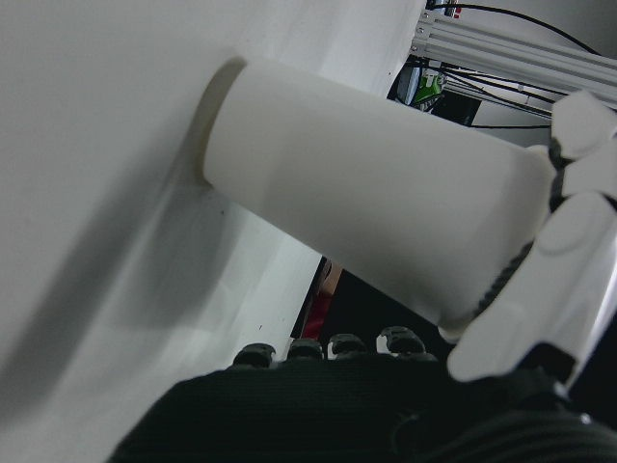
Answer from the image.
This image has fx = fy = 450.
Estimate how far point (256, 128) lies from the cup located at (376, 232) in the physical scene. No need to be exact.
5 centimetres
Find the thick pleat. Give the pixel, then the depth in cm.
No thick pleat visible
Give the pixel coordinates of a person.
Not in frame
